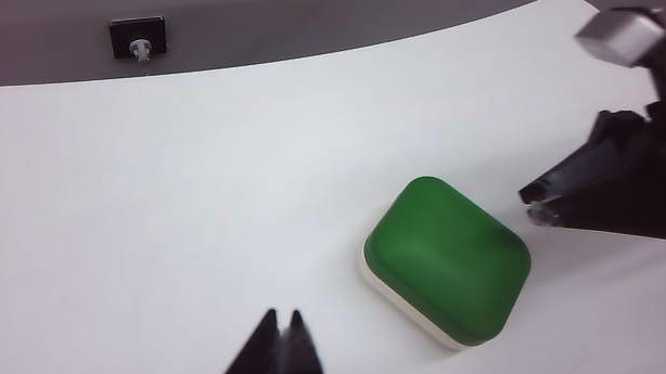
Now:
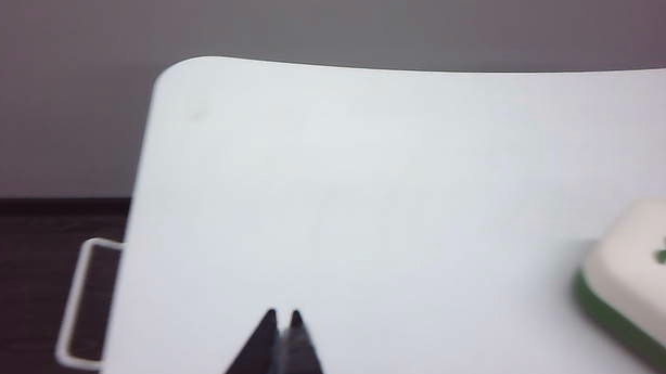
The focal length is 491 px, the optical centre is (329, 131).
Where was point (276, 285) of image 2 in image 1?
out of view
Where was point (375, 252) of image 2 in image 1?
[203, 327]
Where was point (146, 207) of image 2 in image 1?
out of view
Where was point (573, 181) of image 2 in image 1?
[387, 185]
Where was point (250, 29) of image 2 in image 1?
out of view
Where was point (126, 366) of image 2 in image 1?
out of view
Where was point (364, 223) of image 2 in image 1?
[188, 294]
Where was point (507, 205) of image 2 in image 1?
[328, 230]
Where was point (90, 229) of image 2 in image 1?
out of view
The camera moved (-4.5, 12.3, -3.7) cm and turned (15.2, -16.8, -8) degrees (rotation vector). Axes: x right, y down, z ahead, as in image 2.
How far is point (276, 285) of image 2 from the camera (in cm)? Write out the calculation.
Same point in image 1: out of view, so can't triangulate
Depth ≈ 30.5 cm
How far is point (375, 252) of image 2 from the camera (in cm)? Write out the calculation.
Same point in image 1: (203, 327)
Lens distortion: small
With the camera's turn undone = (203, 327) rotated by (-15.2, 16.8, 8) degrees = (304, 475)
Parallax in y = 475 − 252 = 223 px
Pixels from centre = 475 − 131 = 344 px
Depth = (focal length × move down − pixels from centre × move ahead) ÷ parallax = (491 × 12.3 − 344 × (-3.7)) ÷ 223 = (6039.3 − (-1272.8)) ÷ 223 = 7312.1 ÷ 223 = 32.8 cm
